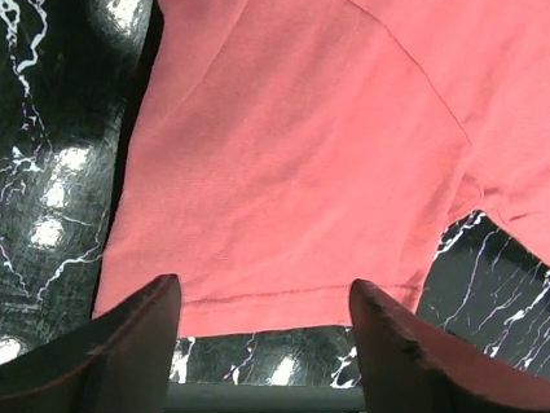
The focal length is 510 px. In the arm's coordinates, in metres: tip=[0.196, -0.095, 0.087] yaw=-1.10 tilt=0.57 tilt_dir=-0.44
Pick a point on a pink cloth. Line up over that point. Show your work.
Pink cloth: pixel (379, 74)
Spot straight below the gripper: (182, 186)
Gap right in the picture ≈ 0.095 m
Gap up in the picture ≈ 0.037 m
Picture right, in the arm's axes = (cos(yaw), sin(yaw)) = (cos(-1.10), sin(-1.10)) = (0.454, -0.891)
Picture up, in the arm's axes = (-sin(yaw), cos(yaw)) = (0.891, 0.454)
Move = gap right × picture right + gap up × picture up = 0.095 × (0.454, -0.891) + 0.037 × (0.891, 0.454) = (0.076, -0.068) m
Goal = tip + move = (0.196, -0.095) + (0.076, -0.068) = (0.272, -0.163) m
Distance to move = √(0.076² + (-0.068)²) = 0.102 m
Lined up before the move (within 0.02 m)? 0.102 ≥ 0.02, so no
